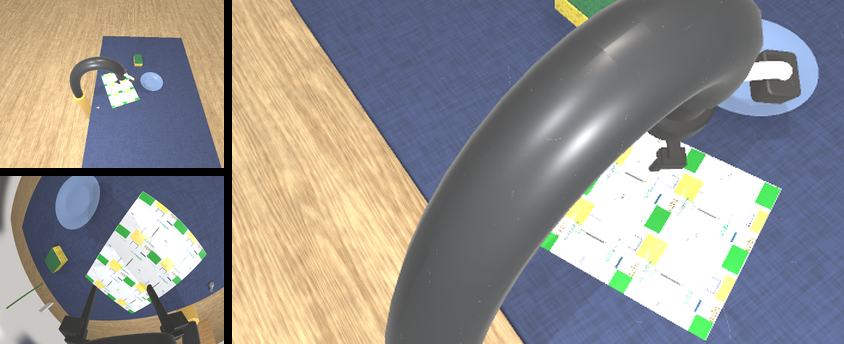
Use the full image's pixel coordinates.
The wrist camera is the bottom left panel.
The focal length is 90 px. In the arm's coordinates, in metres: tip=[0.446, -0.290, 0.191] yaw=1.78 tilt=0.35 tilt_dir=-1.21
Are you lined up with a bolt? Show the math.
Bolt: pixel (211, 286)
Where the gripper would land: (134, 261)
Offset right in the image ≈ 0.235 m
Offset up in the image ≈ -0.038 m
Image right, in the arm's axes = (cos(yaw), sin(yaw)) = (cos(1.78), sin(1.78)) = (-0.208, 0.978)
Image up, in the arm's axes = (-sin(yaw), cos(yaw)) = (-0.978, -0.208)
Move = offset right · image right + offset up · image up = 0.235 · (-0.208, 0.978) + (-0.038) · (-0.978, -0.208) = (-0.012, 0.238) m
New position = tip + move = (0.446, -0.290) + (-0.012, 0.238) = (0.434, -0.052) m
Distance to move = √((-0.012)² + 0.238²) = 0.238 m
Lined up (within 0.02 m)? 0.238 ≥ 0.02, so no
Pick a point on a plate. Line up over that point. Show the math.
Plate: pixel (77, 201)
Where the gripper would land: (134, 261)
Offset right in the image ≈ -0.158 m
Offset up in the image ≈ 0.161 m
Image right, in the arm's axes = (cos(yaw), sin(yaw)) = (cos(1.78), sin(1.78)) = (-0.208, 0.978)
Image up, in the arm's axes = (-sin(yaw), cos(yaw)) = (-0.978, -0.208)
Move = offset right · image right + offset up · image up = -0.158 · (-0.208, 0.978) + 0.161 · (-0.978, -0.208) = (-0.125, -0.188) m
New position = tip + move = (0.446, -0.290) + (-0.125, -0.188) = (0.321, -0.478) m
Distance to move = √((-0.125)² + (-0.188)²) = 0.226 m
Lined up before the move (within 0.02 m)? 0.226 ≥ 0.02, so no
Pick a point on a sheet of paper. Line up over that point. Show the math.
Sheet of paper: pixel (145, 255)
Where the gripper would land: (134, 261)
Offset right in the image ≈ 0.024 m
Offset up in the image ≈ 0.017 m
Image right, in the arm's axes = (cos(yaw), sin(yaw)) = (cos(1.78), sin(1.78)) = (-0.208, 0.978)
Image up, in the arm's axes = (-sin(yaw), cos(yaw)) = (-0.978, -0.208)
Move = offset right · image right + offset up · image up = 0.024 · (-0.208, 0.978) + 0.017 · (-0.978, -0.208) = (-0.022, 0.020) m
New position = tip + move = (0.446, -0.290) + (-0.022, 0.020) = (0.424, -0.270) m
Distance to move = √((-0.022)² + 0.020²) = 0.030 m
Lined up before the move (within 0.02 m)? 0.030 ≥ 0.02, so no
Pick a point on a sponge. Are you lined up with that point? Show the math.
Sponge: pixel (55, 259)
Where the gripper would land: (134, 261)
Offset right in the image ≈ -0.246 m
Offset up in the image ≈ -0.010 m (measured parallel to the ground, though from here the point appears above the landing spot)
Image right, in the arm's axes = (cos(yaw), sin(yaw)) = (cos(1.78), sin(1.78)) = (-0.208, 0.978)
Image up, in the arm's axes = (-sin(yaw), cos(yaw)) = (-0.978, -0.208)
Move = offset right · image right + offset up · image up = -0.246 · (-0.208, 0.978) + (-0.010) · (-0.978, -0.208) = (0.061, -0.239) m
New position = tip + move = (0.446, -0.290) + (0.061, -0.239) = (0.507, -0.529) m
Distance to move = √(0.061² + (-0.239)²) = 0.247 m
Lined up (within 0.02 m)? 0.247 ≥ 0.02, so no
